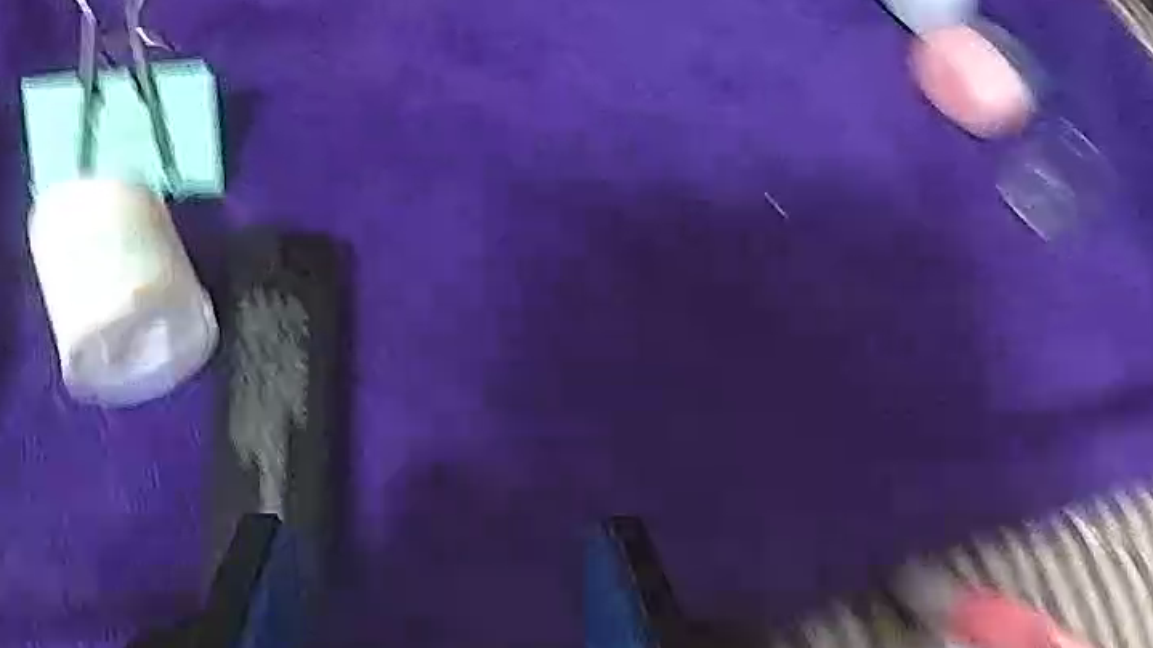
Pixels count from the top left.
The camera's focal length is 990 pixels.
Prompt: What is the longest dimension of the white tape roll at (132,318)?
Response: around 1.7 in

